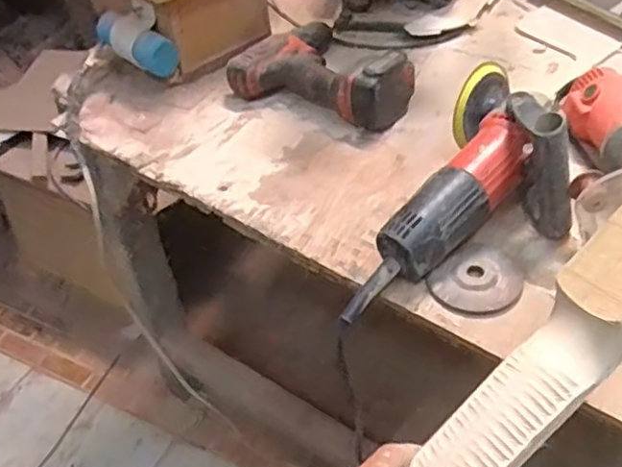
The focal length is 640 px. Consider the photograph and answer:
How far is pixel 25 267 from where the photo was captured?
1.630 metres

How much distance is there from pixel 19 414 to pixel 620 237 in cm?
130.4

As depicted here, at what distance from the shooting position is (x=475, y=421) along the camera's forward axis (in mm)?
378

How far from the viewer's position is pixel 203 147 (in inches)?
30.44

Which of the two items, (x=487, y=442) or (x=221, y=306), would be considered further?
(x=221, y=306)

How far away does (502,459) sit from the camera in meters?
0.358

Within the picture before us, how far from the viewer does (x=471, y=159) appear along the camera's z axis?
1.978ft

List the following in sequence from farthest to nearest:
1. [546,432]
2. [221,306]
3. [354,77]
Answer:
1. [221,306]
2. [354,77]
3. [546,432]

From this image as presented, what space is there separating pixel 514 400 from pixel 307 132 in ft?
1.558

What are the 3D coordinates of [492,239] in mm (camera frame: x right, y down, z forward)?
(183, 6, 625)

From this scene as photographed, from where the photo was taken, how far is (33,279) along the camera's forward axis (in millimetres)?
1609

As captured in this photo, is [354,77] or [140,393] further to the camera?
[140,393]

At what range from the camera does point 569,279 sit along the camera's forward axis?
384 mm

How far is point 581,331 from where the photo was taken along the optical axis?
0.362 m

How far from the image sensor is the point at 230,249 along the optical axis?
60.29 inches

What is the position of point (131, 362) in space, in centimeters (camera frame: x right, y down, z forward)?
(-38.4, 28.2, 141.2)

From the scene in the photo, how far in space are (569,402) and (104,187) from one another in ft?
2.602

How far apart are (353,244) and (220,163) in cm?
20.1

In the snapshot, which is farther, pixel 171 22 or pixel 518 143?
pixel 171 22

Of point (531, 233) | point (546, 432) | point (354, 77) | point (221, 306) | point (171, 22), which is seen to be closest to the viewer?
point (546, 432)

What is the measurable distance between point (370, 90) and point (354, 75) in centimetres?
2.5

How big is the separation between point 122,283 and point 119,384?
388 millimetres

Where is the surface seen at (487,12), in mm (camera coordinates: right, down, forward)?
(262, -324, 946)
